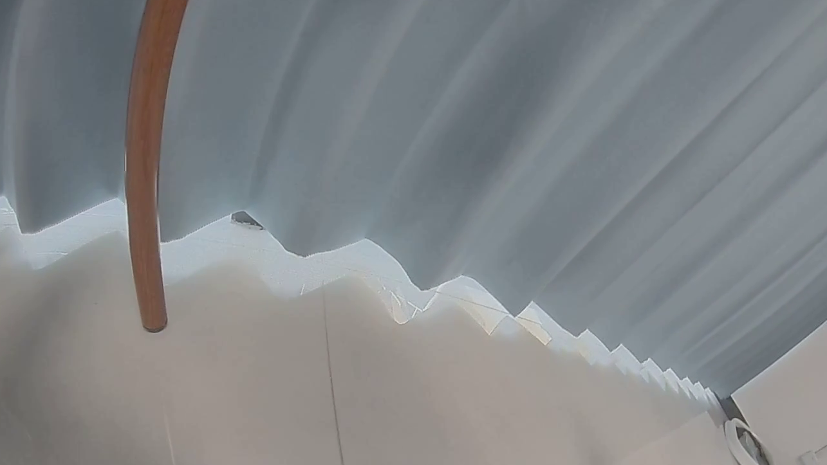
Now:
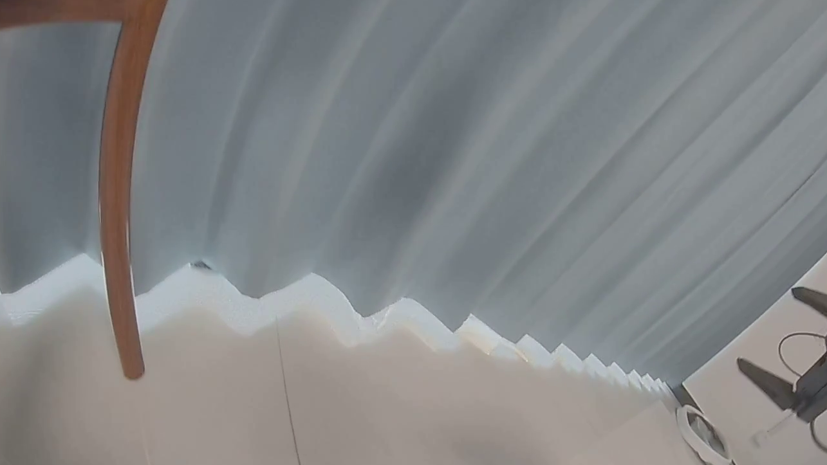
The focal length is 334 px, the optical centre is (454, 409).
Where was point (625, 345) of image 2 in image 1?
[682, 349]
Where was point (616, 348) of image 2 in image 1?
[673, 352]
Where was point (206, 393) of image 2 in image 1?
[237, 355]
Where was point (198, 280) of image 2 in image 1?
[239, 234]
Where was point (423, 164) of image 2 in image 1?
[499, 121]
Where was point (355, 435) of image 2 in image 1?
[402, 417]
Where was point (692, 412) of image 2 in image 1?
[740, 426]
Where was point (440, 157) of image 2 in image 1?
[520, 113]
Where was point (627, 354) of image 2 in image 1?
[683, 359]
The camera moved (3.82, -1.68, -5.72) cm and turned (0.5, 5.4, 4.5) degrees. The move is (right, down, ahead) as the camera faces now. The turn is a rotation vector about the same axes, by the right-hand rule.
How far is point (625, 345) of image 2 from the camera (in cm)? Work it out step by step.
In image 1: (682, 349)
Lens distortion: too large to triangulate
Estimated depth ≈ 111.1 cm
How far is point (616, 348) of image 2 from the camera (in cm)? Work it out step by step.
In image 1: (673, 352)
Lens distortion: too large to triangulate
Estimated depth ≈ 111.2 cm
